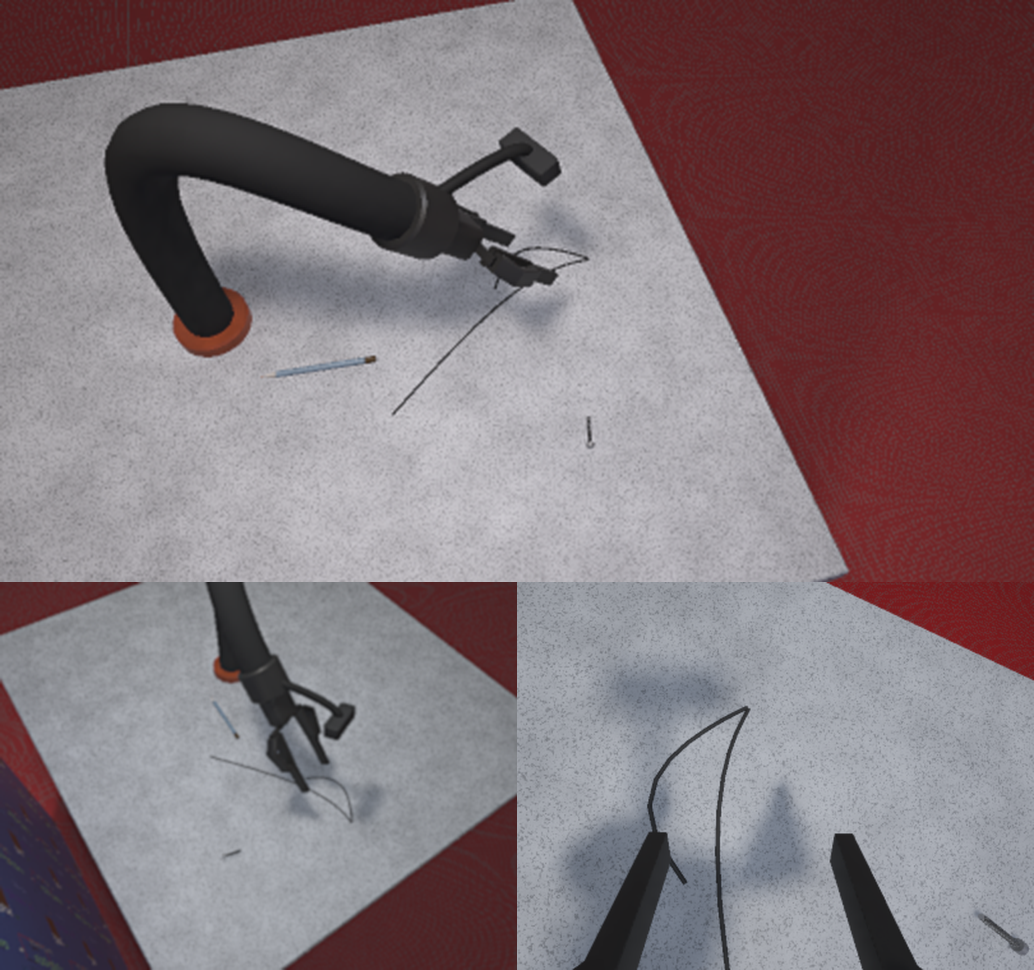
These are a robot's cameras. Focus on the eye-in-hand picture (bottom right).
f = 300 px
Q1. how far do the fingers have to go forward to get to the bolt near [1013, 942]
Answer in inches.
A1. 1.2 in

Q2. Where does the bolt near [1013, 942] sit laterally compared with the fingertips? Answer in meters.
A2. right 0.183 m

